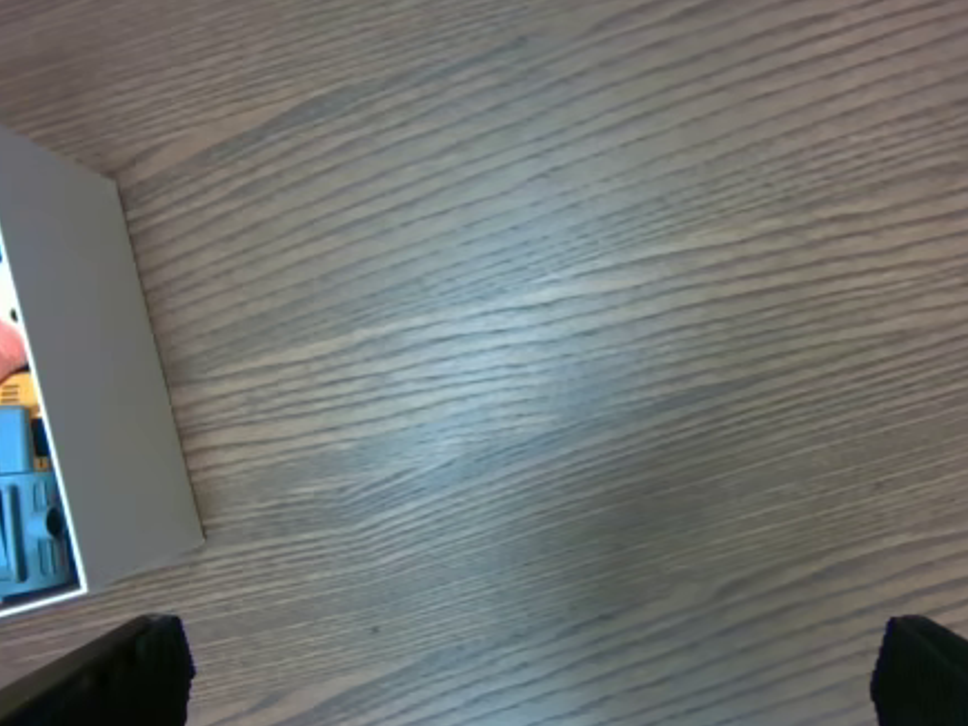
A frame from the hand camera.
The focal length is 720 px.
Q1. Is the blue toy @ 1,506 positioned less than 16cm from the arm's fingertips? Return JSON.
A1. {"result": false}

